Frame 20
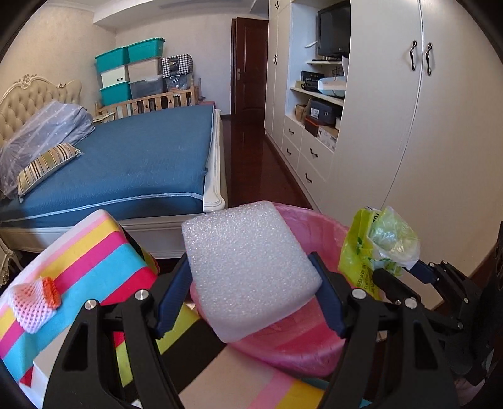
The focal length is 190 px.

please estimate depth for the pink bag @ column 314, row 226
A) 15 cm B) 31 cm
B
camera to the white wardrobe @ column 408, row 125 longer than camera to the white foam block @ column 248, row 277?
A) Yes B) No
A
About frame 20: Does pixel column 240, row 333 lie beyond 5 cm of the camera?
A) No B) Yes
B
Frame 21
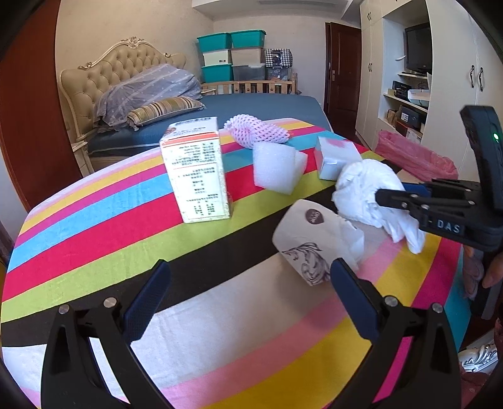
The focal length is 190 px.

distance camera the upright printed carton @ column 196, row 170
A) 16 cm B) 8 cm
A
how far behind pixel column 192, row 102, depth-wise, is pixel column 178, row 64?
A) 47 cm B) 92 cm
B
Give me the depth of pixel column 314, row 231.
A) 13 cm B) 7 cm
A
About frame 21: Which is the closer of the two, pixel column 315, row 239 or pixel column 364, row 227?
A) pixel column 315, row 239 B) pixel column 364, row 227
A
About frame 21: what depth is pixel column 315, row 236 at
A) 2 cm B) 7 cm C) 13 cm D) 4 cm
C
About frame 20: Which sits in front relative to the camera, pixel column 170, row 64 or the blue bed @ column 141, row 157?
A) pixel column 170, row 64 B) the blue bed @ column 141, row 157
B
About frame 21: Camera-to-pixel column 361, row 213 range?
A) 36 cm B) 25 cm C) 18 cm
C
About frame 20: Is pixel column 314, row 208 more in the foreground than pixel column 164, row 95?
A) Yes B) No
A
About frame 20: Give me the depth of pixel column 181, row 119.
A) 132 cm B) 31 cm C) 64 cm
A
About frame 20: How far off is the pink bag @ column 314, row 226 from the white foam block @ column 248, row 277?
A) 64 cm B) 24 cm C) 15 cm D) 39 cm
B
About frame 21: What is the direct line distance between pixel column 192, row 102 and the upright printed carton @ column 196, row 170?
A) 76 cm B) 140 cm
B
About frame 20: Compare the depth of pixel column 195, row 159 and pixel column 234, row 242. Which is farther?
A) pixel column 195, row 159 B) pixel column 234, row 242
A
